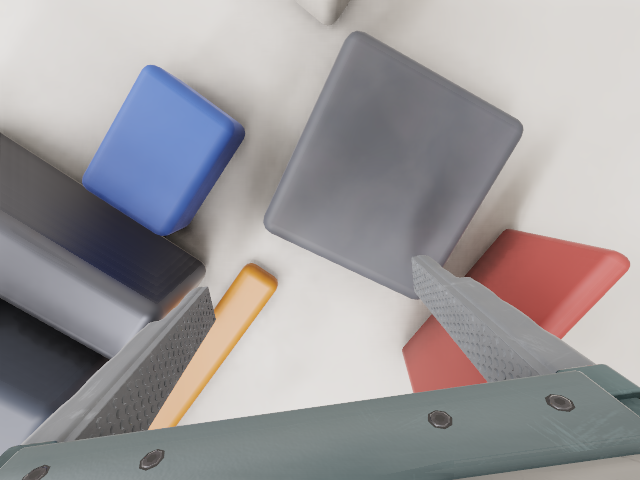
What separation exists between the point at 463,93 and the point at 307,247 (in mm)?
148

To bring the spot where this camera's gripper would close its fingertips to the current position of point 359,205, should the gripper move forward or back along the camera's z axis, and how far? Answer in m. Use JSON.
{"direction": "forward", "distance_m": 0.022}

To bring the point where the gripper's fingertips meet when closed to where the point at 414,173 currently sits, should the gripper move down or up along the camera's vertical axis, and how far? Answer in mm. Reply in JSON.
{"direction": "up", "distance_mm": 77}

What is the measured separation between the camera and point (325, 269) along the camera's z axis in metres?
0.29

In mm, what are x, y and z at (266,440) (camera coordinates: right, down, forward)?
(-11, 41, 66)

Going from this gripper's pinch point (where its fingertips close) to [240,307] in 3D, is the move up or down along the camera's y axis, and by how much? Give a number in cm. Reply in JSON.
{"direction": "down", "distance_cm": 2.7}

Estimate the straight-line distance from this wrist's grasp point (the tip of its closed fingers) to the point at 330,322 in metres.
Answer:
0.10

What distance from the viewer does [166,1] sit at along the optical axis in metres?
0.24

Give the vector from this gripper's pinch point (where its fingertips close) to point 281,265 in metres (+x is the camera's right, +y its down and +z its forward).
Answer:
(-0.029, -0.009, 0.079)

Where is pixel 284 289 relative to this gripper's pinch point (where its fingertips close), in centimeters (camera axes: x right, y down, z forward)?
(-2.7, 1.3, 8.4)

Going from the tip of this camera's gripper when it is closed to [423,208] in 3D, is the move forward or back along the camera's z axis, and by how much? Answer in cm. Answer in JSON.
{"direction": "forward", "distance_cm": 2.4}

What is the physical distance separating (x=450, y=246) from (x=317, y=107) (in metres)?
0.14

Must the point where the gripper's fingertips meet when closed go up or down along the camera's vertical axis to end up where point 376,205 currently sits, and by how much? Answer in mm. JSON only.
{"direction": "up", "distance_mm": 56}

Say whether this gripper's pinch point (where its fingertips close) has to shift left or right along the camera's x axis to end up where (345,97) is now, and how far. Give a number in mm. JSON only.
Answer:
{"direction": "right", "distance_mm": 22}

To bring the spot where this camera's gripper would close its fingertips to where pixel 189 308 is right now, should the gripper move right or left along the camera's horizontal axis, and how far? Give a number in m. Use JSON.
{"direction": "left", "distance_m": 0.065}

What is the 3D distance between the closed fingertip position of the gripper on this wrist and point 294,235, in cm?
4.6

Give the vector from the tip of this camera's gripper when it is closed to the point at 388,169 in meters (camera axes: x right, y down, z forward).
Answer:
(0.052, -0.080, 0.017)

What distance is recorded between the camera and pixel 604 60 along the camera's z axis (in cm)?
25.1

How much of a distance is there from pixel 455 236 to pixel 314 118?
0.430ft

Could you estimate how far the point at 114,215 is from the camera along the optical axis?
253 millimetres
